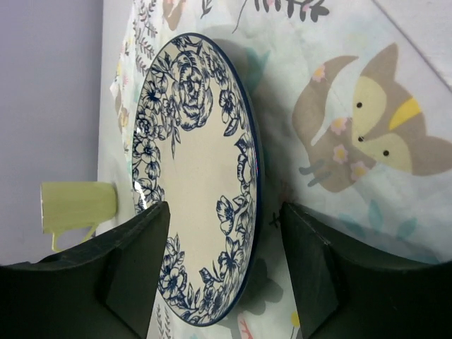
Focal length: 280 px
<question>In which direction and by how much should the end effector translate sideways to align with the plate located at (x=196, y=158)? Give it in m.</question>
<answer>Left by 0.021 metres.</answer>
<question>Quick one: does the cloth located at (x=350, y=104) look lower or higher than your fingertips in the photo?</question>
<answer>Higher.</answer>
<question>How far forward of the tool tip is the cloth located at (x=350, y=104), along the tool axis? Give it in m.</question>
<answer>Around 0.014 metres.</answer>
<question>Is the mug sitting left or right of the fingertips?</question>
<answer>Left.</answer>
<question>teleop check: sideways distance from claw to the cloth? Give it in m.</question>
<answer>Right by 0.053 metres.</answer>
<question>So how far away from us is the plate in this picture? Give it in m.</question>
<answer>Around 0.217 metres.</answer>
